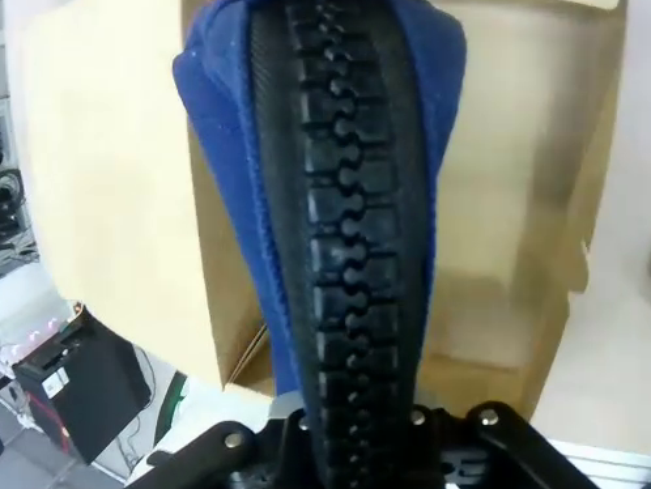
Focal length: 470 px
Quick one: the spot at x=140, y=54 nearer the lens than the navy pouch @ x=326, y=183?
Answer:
nope
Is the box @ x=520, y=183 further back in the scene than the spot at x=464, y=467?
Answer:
yep
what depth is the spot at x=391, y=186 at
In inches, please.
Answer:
Maybe 2.8 in.
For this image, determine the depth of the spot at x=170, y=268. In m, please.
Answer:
It's roughly 0.265 m from the lens.
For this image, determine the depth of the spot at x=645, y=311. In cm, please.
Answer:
Around 24.6 cm.
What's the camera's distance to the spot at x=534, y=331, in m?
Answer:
It's roughly 0.278 m from the lens.
